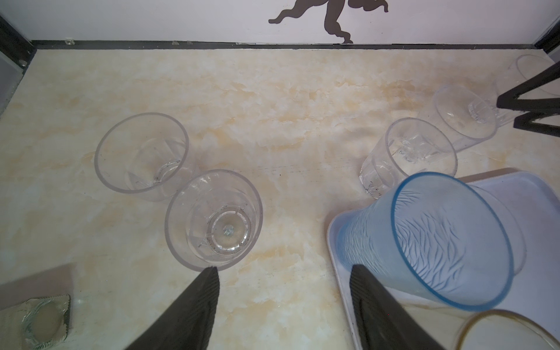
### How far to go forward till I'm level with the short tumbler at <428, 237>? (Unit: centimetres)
approx. 7.7 centimetres

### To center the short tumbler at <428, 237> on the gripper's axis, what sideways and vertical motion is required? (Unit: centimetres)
right by 14.2 centimetres, down by 5.4 centimetres

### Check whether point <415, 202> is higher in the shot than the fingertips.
yes

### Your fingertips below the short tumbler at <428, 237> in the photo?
yes

